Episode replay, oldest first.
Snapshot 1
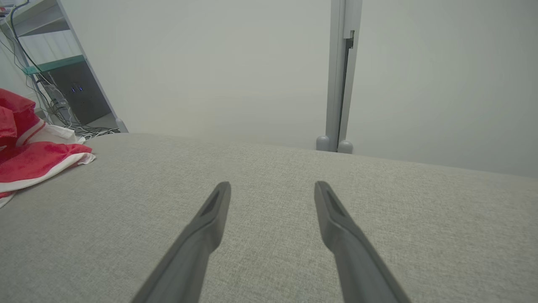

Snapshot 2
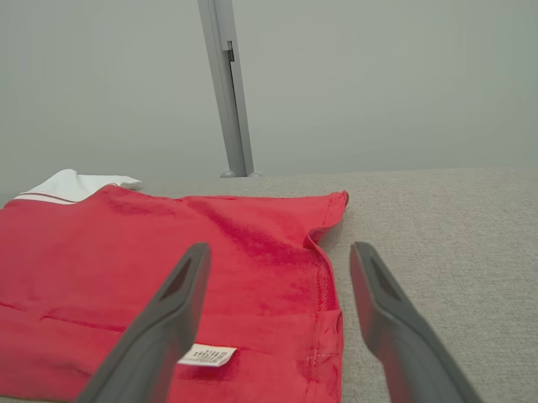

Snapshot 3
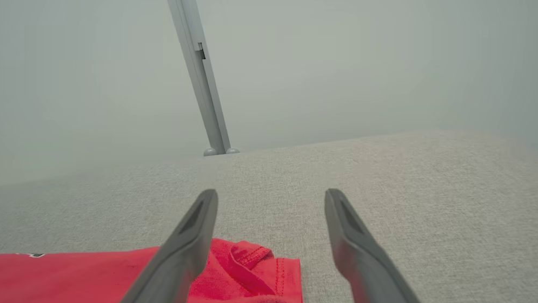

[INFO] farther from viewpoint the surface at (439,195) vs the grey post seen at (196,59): The grey post seen at (196,59)
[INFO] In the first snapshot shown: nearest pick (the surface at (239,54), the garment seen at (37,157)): The garment seen at (37,157)
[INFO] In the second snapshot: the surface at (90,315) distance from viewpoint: 9.4 inches
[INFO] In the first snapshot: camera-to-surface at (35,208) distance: 10.4 inches
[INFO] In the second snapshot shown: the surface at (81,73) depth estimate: 28.7 inches
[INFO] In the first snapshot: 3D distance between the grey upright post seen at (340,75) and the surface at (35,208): 24.7 inches
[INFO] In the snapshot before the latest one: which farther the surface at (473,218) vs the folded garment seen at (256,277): The surface at (473,218)
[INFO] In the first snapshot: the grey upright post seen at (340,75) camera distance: 20.4 inches
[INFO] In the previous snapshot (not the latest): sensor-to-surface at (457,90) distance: 25.2 inches
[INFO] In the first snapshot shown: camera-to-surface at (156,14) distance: 24.2 inches
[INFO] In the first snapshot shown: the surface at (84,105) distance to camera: 63.4 inches
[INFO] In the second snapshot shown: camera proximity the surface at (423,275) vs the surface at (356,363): The surface at (356,363)
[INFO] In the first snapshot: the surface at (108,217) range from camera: 9.1 inches
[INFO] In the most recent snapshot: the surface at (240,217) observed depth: 10.1 inches
